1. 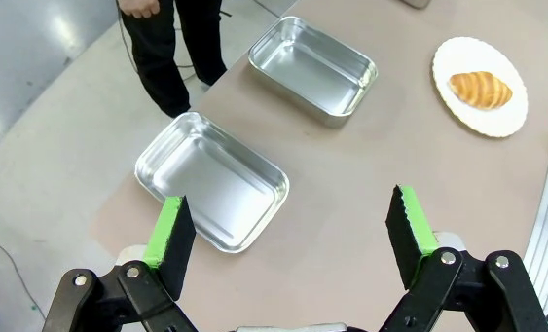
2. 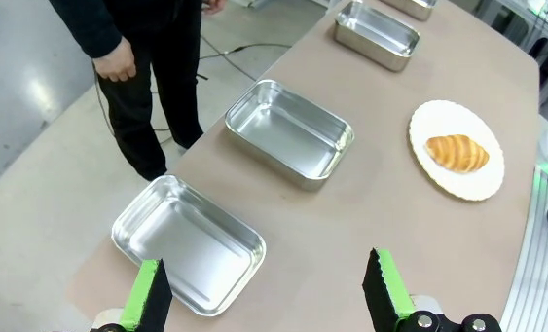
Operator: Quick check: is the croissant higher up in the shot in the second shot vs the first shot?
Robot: no
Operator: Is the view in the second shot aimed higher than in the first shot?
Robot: yes
